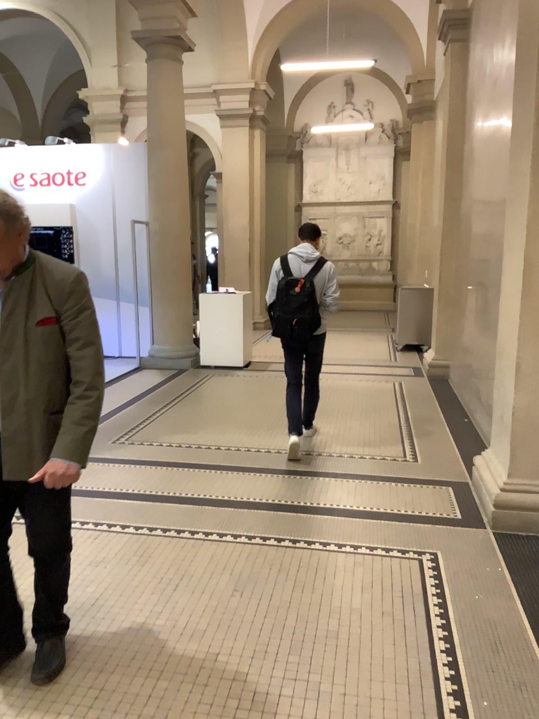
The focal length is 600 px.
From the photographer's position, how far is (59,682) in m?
2.14

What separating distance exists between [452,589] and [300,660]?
2.82ft

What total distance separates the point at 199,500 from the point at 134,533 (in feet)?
1.82

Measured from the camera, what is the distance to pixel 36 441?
1.93 m

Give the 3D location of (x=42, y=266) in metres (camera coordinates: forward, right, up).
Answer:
(2.00, -0.76, 0.30)

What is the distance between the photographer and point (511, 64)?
3.44 m

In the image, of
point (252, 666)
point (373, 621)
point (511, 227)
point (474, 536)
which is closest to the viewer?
point (252, 666)

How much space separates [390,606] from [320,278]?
2.53m

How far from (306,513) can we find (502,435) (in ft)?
4.10

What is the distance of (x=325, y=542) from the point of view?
319 centimetres

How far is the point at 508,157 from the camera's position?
3.52 meters

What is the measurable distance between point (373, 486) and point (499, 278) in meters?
1.54

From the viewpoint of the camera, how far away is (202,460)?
4.43 meters

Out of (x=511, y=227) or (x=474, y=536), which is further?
(x=511, y=227)

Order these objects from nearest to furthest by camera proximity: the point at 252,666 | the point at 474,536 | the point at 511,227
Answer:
1. the point at 252,666
2. the point at 474,536
3. the point at 511,227

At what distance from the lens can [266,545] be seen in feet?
10.4

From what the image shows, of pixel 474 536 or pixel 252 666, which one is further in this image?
pixel 474 536

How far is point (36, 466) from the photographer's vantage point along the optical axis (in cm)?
195

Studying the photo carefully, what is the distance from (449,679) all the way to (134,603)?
1318mm

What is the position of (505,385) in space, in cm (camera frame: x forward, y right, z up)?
(350, 137, -16)

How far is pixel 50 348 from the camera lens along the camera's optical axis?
1945 mm

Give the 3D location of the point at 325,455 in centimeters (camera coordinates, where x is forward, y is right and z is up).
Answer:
(453, 42, -74)

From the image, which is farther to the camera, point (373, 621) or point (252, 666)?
point (373, 621)
